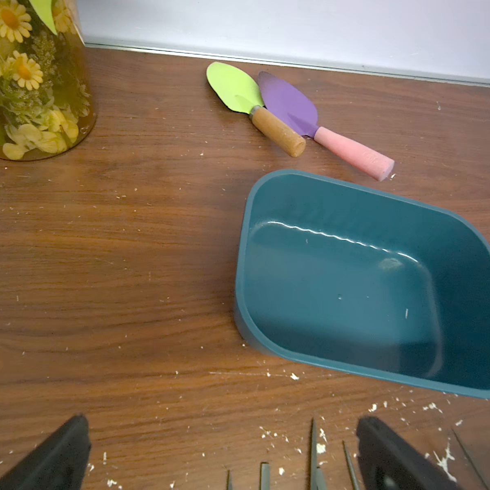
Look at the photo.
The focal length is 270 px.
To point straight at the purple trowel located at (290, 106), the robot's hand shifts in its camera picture up.
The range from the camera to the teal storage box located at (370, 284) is 29.9 cm.
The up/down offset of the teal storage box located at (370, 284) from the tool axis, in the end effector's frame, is 6.4 cm down.
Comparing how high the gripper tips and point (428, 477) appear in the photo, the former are higher.
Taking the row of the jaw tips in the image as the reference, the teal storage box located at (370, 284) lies above it.
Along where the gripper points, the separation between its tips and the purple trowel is 37.6 cm.
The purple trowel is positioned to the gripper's right.
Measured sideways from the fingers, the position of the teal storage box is 16.4 cm right.
